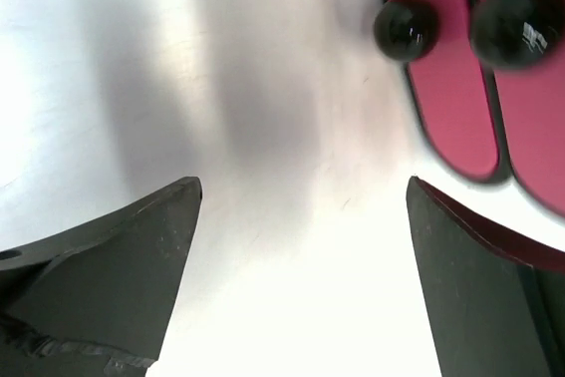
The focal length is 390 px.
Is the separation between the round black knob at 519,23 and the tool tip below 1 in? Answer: No
